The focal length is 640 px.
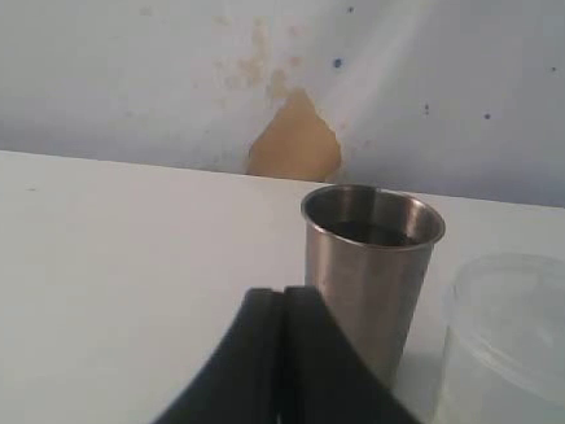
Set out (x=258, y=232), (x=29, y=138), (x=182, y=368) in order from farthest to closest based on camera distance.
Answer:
(x=29, y=138), (x=258, y=232), (x=182, y=368)

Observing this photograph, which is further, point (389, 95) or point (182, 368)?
point (389, 95)

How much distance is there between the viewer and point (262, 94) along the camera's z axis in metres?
0.73

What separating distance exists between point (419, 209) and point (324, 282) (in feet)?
0.27

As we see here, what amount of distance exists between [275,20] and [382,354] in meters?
0.41

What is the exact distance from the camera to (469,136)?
0.74m

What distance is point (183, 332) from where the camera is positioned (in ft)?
1.53

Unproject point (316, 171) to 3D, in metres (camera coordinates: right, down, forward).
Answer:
(0.041, -0.048, 0.767)

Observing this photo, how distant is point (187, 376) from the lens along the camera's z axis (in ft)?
1.40

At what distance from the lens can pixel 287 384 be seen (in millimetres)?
101

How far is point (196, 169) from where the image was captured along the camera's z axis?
0.78 metres

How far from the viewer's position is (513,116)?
2.374 ft

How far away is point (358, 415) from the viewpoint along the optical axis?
0.08m

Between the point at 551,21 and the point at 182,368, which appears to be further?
the point at 551,21

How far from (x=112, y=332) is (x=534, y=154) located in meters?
0.52

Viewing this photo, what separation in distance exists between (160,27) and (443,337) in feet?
1.46

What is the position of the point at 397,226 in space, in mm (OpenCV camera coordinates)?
(76, 9, 428)

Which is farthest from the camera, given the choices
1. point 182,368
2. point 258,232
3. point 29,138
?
point 29,138

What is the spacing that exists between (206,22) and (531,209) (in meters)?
0.42

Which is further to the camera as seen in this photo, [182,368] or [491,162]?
[491,162]

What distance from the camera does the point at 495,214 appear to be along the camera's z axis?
2.300 feet

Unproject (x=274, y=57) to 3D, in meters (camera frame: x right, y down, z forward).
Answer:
(-0.009, -0.174, 0.706)

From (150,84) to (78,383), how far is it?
1.337ft
